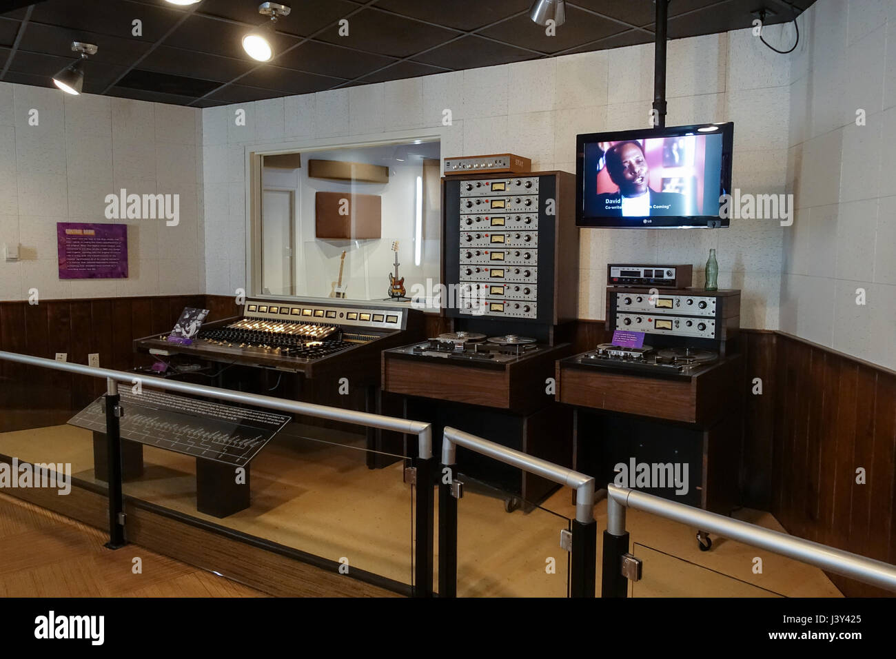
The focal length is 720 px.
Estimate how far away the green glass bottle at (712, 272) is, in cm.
377.3
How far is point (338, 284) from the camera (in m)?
5.621
